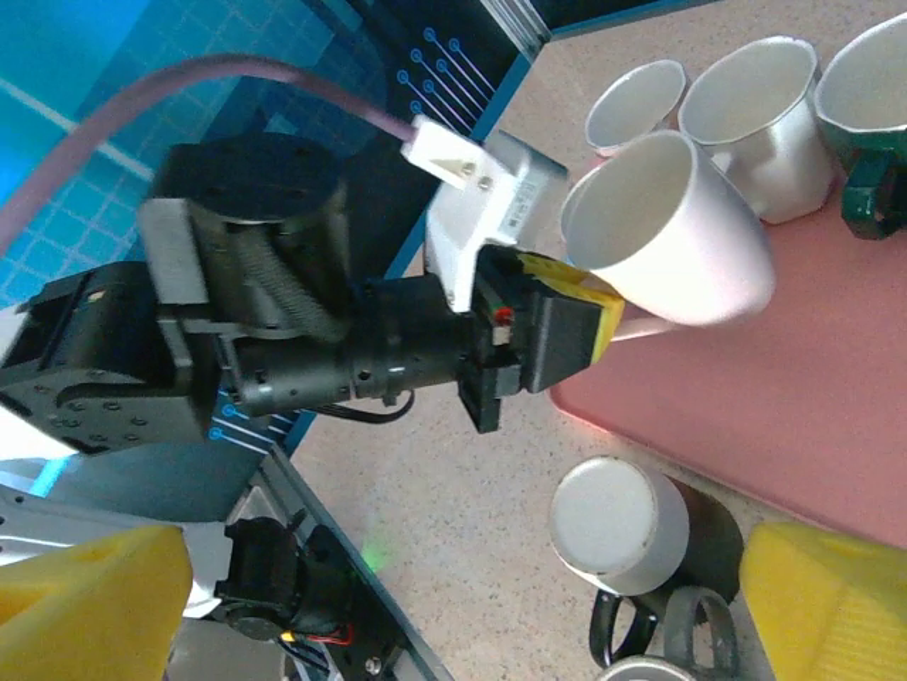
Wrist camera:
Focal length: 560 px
Q1. Would you be wrong to say the dark mug at (638, 532) is in neither the centre nor the left of the picture?
A1. No

Q2. The arm sets a ruler down so it separates the green mug at (860, 92) from the dark mug at (638, 532). Which side of the ruler is the dark mug at (638, 532) on in the image, right or left?
A2. Left

